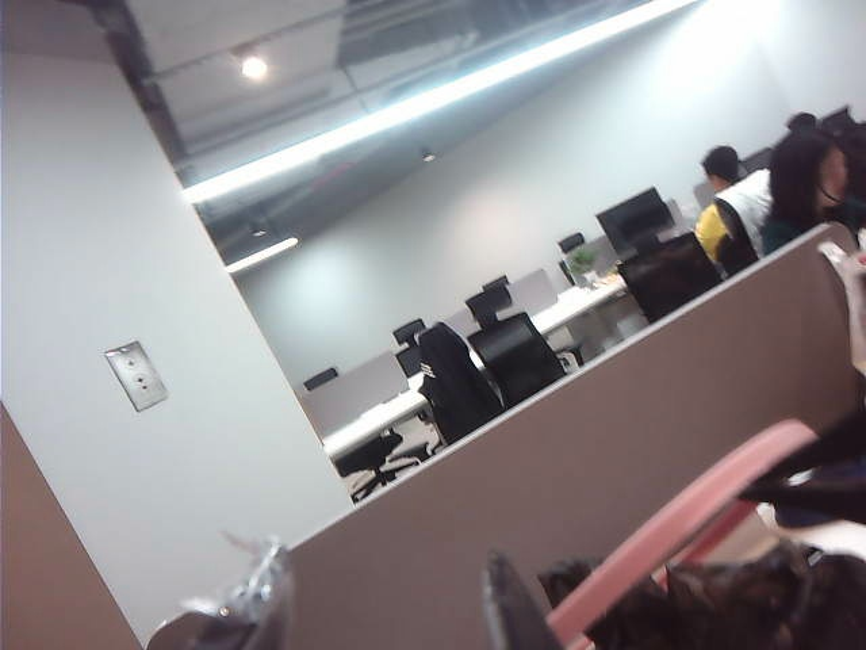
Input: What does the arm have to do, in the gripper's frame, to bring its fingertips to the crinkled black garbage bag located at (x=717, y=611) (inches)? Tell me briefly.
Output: Move 6.3 inches to the right, 9.0 inches down and 6.4 inches forward.
